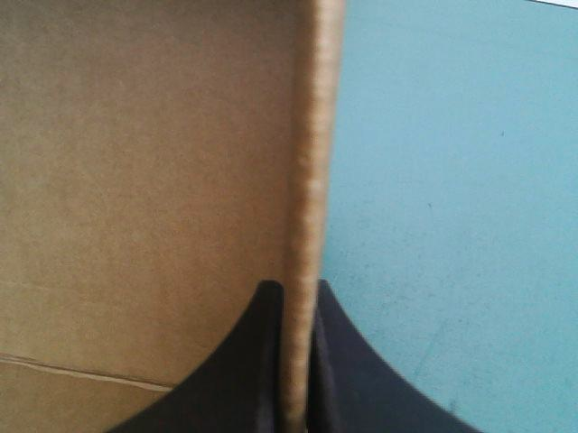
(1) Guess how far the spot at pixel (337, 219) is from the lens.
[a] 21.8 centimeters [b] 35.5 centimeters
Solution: b
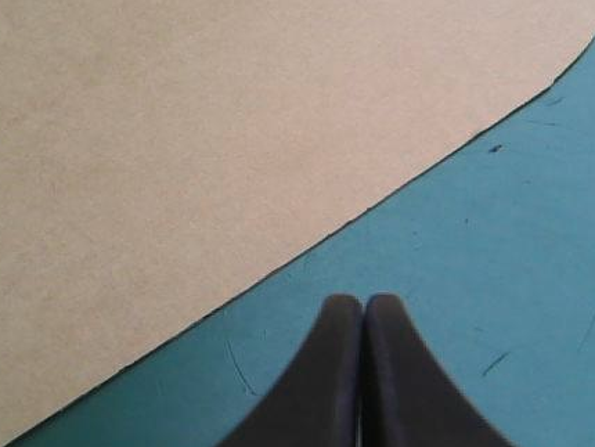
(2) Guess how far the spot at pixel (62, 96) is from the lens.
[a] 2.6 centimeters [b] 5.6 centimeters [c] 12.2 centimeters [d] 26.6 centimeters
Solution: d
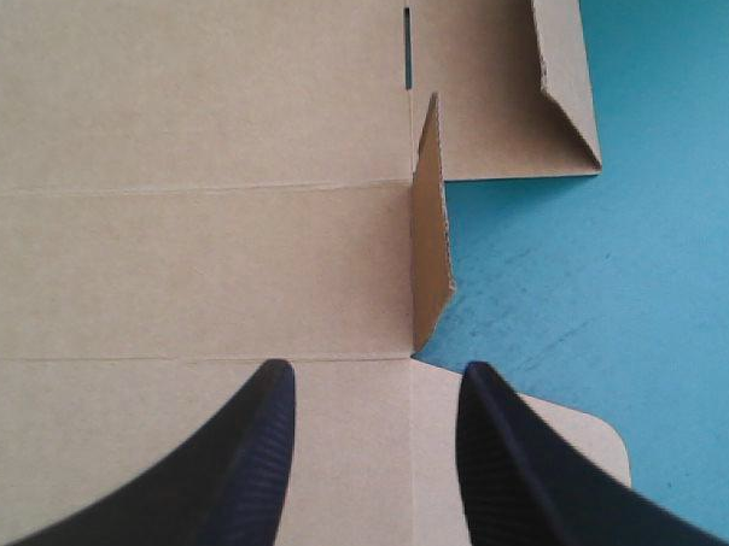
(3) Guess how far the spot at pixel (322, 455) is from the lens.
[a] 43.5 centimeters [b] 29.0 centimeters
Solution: b
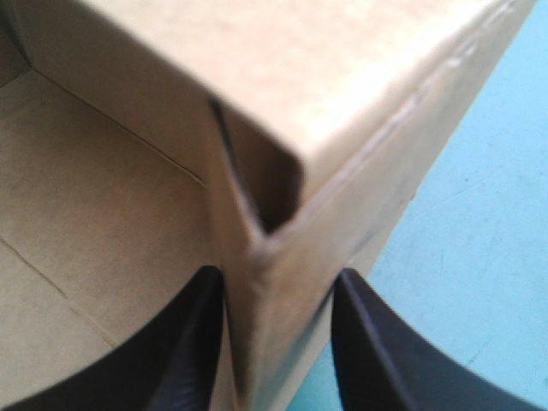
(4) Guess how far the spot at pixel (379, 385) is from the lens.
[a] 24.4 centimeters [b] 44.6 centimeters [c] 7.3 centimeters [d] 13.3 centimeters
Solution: c
